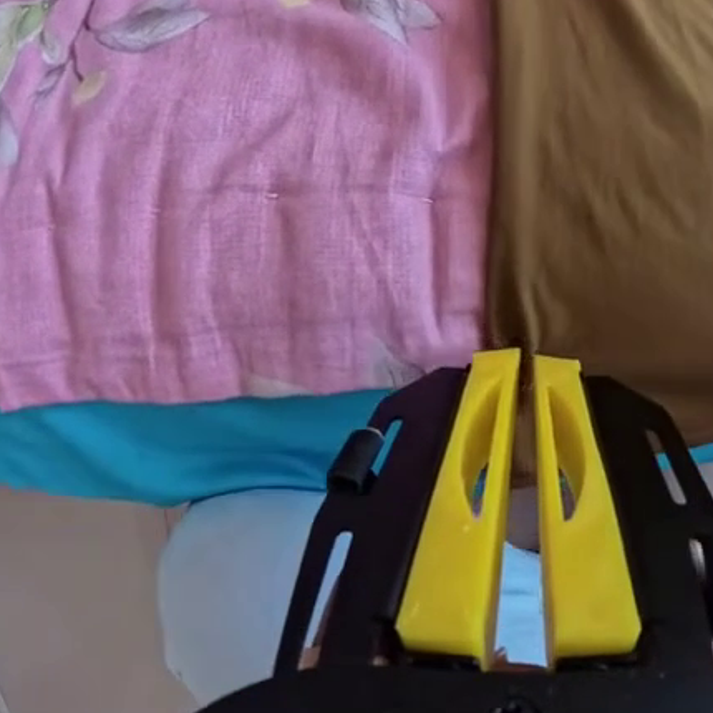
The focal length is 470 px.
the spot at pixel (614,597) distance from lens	5.7 cm
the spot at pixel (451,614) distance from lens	6.3 cm
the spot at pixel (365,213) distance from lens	16.6 cm
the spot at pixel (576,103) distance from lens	15.7 cm
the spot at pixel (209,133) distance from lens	17.3 cm
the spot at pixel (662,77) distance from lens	15.1 cm
